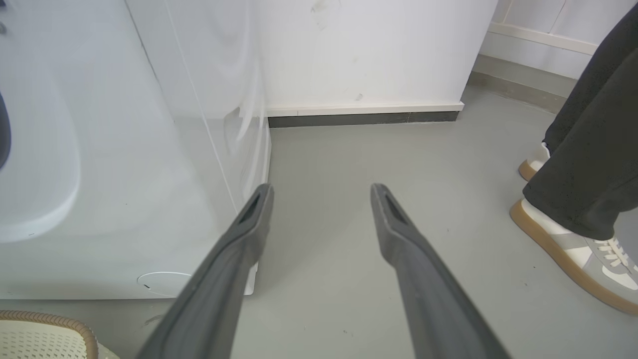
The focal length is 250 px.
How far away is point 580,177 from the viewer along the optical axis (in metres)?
0.46

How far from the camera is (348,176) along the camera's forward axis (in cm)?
71.3

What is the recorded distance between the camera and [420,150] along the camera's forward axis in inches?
31.39

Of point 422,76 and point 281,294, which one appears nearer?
point 281,294

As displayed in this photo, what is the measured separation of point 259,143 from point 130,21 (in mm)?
442

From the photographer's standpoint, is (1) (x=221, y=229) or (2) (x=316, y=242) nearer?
(1) (x=221, y=229)

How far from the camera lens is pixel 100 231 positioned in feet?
0.92

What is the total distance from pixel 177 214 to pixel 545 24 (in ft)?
5.08

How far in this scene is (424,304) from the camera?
0.07m

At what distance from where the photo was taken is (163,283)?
38.9 cm

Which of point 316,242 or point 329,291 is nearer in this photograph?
point 329,291

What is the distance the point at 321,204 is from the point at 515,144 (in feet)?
2.39

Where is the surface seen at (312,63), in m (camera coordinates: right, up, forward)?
(-0.015, 0.348, 0.749)

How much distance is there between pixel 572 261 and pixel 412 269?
2.274ft

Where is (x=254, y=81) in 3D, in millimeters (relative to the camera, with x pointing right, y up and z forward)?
(-146, 223, 569)

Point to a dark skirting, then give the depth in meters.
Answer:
(364, 118), 0.882 meters

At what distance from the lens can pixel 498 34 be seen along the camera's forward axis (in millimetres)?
1166

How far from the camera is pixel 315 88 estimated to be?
0.81 m
